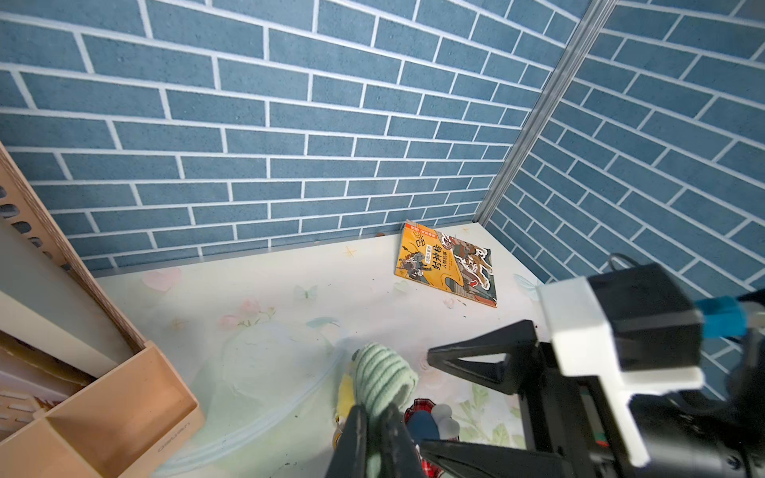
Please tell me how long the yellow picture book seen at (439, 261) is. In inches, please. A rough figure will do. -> about 9 in
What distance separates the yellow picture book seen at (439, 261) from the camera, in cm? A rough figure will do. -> about 62 cm
